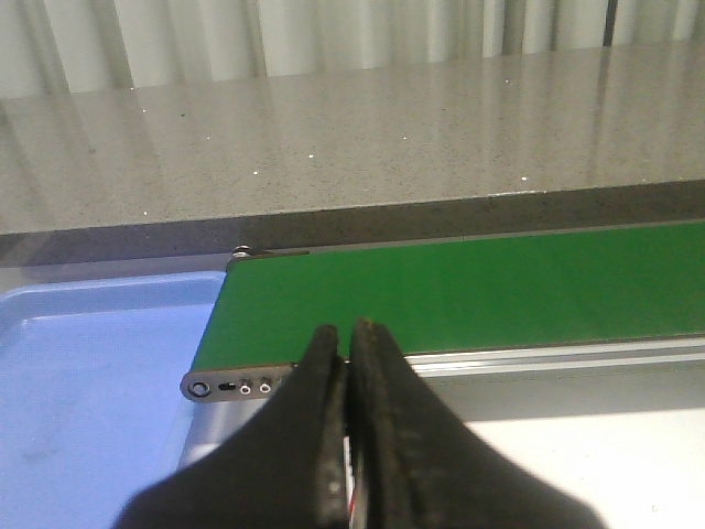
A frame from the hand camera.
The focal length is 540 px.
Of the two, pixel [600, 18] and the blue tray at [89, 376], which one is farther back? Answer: Pixel [600, 18]
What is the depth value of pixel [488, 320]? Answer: 40.5 cm
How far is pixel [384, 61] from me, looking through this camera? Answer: 109.9 cm
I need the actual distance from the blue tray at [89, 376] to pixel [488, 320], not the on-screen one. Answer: 35.5 cm
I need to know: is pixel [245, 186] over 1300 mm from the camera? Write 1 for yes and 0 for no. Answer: 0
